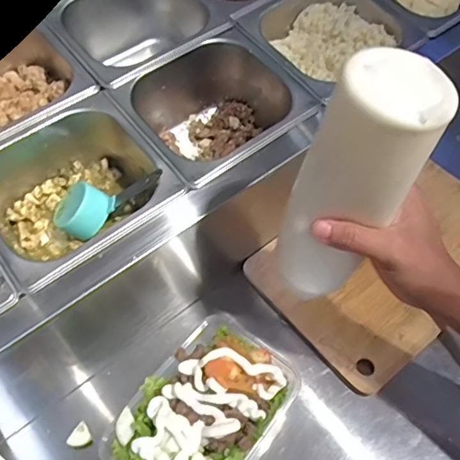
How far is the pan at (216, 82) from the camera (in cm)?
55.7
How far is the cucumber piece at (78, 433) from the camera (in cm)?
48.7
